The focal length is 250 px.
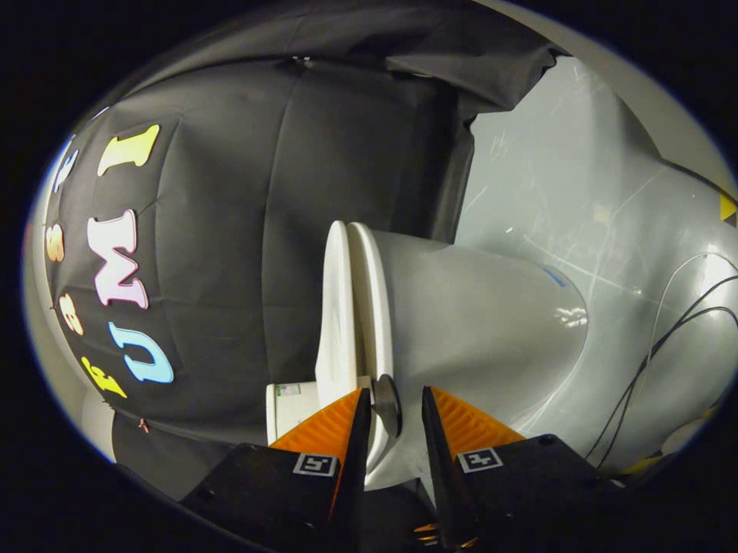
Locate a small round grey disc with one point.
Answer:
(386,403)

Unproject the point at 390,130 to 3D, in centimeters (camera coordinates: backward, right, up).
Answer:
(-60.0, 4.7, 47.8)

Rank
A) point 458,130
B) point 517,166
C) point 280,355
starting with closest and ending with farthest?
point 517,166, point 458,130, point 280,355

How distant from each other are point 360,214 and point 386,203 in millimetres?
81

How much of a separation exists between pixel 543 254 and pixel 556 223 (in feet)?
0.25

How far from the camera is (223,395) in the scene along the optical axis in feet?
2.54

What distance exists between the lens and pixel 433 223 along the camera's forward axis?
2.401 ft

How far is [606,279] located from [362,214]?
60.3cm

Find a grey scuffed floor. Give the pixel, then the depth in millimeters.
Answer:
(587, 200), 303 millimeters

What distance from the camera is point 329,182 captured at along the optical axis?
0.62 meters

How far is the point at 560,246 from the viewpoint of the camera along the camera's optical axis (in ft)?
1.20

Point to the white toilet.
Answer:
(480, 322)

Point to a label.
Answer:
[289,390]

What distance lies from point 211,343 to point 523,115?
3.982 feet

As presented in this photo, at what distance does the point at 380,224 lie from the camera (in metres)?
0.70

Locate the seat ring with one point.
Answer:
[370,299]

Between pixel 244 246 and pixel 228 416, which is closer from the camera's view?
pixel 244 246

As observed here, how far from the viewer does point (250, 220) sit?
0.61 metres

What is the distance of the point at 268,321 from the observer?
0.72 meters

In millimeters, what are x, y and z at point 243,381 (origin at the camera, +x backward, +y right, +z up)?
(-777, -479, -435)

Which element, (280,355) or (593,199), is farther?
(280,355)

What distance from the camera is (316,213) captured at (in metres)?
0.65
